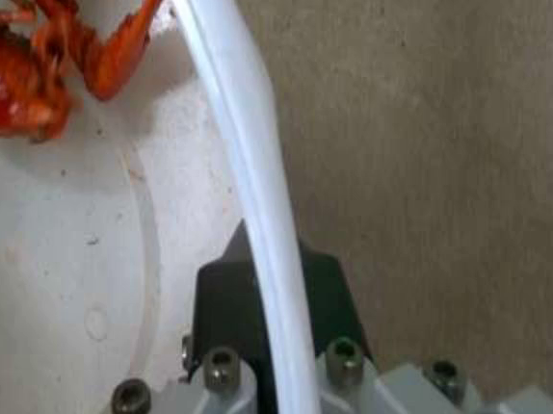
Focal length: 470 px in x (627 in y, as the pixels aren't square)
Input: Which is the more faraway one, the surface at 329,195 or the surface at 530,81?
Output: The surface at 329,195
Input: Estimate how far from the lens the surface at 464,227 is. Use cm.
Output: Roughly 74.4 cm
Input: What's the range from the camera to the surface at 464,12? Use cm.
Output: Roughly 67.6 cm
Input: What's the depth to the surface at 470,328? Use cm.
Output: Roughly 77.8 cm
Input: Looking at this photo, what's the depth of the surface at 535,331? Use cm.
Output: Roughly 74.7 cm
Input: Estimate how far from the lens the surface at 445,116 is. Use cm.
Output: Roughly 71.5 cm
